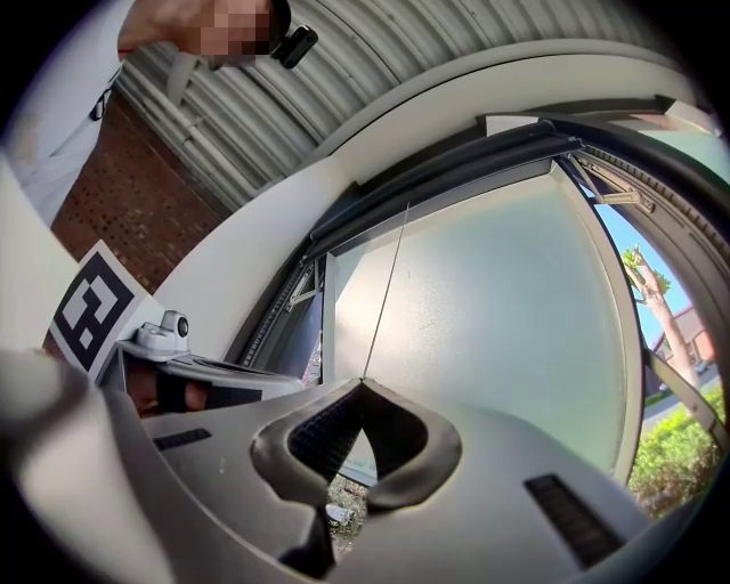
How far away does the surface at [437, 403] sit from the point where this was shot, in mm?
Roughly 340 mm.
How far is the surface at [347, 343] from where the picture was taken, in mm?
Close to 545 mm.
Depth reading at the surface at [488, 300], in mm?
Somewhere near 335 mm.
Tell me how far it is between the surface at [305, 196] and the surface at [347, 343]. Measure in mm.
Estimated: 693 mm.
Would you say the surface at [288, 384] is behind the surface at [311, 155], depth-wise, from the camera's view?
no
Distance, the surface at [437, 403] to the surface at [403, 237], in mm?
It comes to 467 mm.
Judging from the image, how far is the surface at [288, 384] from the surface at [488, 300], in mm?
Around 403 mm, point to point.
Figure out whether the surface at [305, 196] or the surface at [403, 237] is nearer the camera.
Pretty sure it's the surface at [403, 237].
